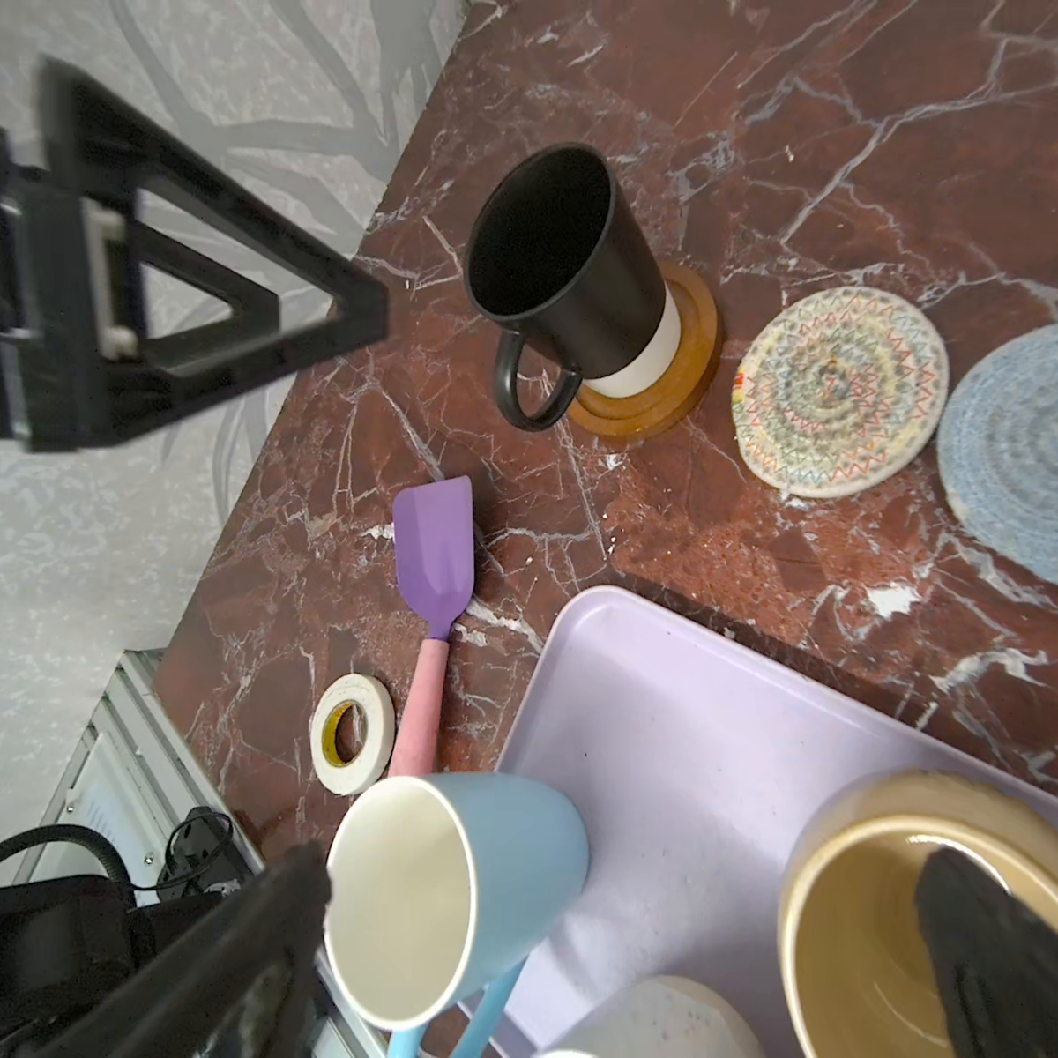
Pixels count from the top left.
object width the black cup @ (x=568, y=248): 8.6cm
depth of the beige cup @ (x=861, y=994): 20.1cm
depth to the black cup @ (x=568, y=248): 33.2cm
camera-to-brown wooden coaster @ (x=614, y=416) distance: 36.1cm
